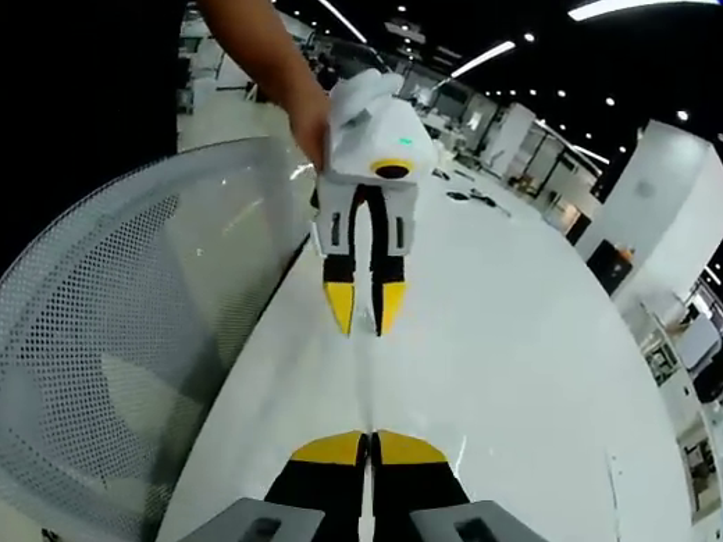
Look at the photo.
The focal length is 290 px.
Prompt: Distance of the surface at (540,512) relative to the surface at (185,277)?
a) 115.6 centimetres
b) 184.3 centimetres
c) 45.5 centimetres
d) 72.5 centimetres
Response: c)

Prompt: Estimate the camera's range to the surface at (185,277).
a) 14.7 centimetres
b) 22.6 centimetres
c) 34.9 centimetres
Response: b)

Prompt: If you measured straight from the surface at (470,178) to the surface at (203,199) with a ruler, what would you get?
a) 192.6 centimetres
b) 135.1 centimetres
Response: b)

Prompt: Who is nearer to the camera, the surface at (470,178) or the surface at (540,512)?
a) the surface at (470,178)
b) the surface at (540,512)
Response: b)

